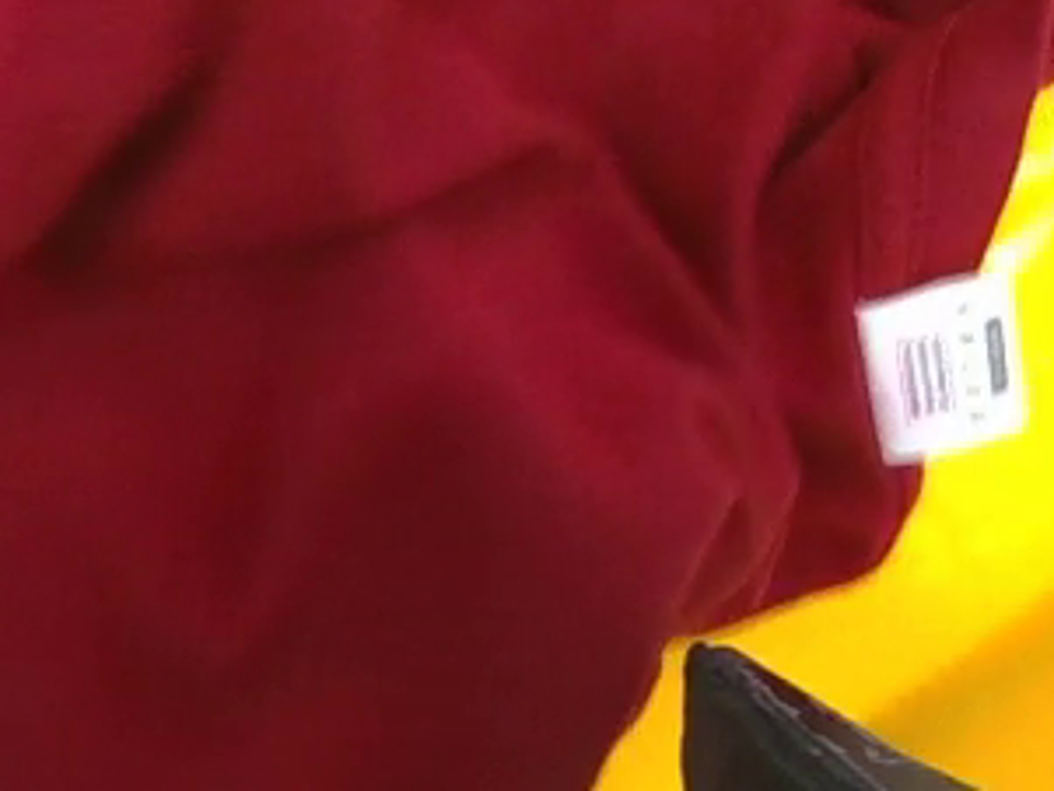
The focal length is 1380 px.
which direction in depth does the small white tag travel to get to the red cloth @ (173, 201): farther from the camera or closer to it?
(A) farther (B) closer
B
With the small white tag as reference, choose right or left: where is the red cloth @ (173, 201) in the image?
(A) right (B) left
B
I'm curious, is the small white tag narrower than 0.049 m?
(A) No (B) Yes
B
